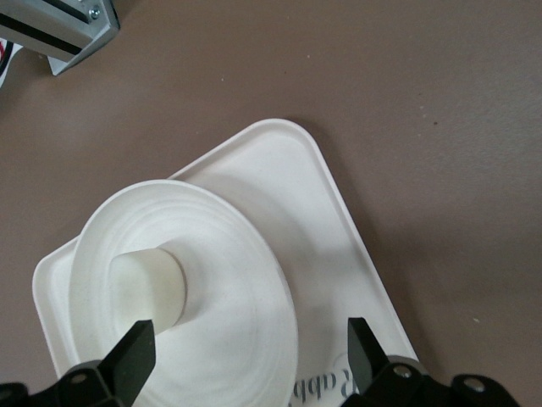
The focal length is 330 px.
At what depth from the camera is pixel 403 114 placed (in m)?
0.192

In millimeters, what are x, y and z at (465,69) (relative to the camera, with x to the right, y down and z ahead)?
(106, -75, 179)

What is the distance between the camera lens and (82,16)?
26.4cm

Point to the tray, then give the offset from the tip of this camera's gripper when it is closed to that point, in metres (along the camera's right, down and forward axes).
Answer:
[339,213], offset (0.052, -0.055, 0.040)

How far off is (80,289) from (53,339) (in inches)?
3.28

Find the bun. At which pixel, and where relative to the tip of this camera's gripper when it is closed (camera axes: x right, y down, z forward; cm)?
[150, 287], offset (-6.9, -0.6, 4.9)

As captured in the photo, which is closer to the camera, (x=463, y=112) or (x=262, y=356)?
(x=463, y=112)

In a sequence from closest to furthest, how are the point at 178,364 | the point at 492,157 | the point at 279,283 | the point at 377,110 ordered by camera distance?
1. the point at 492,157
2. the point at 377,110
3. the point at 279,283
4. the point at 178,364

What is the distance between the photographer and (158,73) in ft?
0.847

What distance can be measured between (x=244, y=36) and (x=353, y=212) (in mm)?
145

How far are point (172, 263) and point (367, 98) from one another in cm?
17.5

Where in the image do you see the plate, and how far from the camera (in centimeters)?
(238, 281), 23.0 centimeters

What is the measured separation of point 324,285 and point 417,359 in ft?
0.220

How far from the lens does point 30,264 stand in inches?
12.80

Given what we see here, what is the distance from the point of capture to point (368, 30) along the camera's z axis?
19.8 centimetres

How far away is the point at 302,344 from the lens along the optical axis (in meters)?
0.216

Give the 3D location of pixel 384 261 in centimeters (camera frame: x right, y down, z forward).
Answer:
(6.8, 3.4, 19.8)

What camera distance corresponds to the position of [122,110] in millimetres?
273

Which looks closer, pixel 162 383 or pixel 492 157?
pixel 492 157

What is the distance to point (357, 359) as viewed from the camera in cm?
13.0
